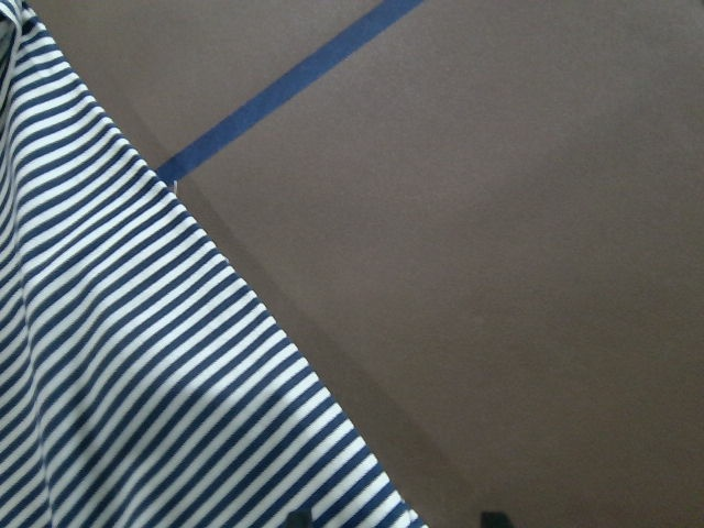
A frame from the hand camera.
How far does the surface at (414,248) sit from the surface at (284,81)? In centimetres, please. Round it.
8
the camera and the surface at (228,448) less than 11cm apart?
No
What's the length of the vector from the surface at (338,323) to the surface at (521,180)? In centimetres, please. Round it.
8
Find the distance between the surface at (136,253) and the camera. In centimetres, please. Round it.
18
